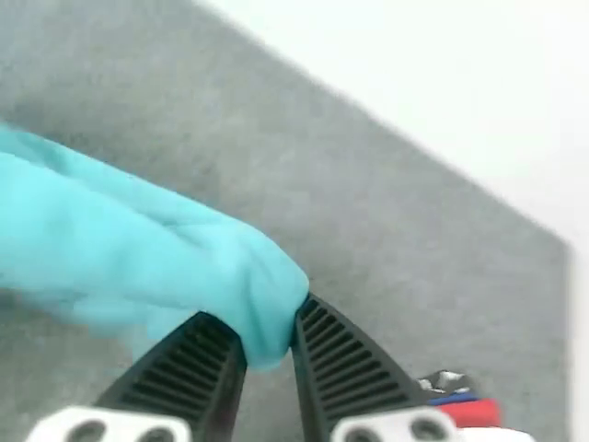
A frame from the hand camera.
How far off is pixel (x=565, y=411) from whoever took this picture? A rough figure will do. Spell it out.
Twenty inches

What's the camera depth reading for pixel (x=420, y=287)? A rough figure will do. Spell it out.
Nineteen inches

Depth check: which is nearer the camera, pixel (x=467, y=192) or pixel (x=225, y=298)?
Pixel (x=225, y=298)

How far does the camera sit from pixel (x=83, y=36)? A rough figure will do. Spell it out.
Sixteen inches

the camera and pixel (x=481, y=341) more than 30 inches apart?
No

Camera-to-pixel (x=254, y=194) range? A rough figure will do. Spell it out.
Seventeen inches

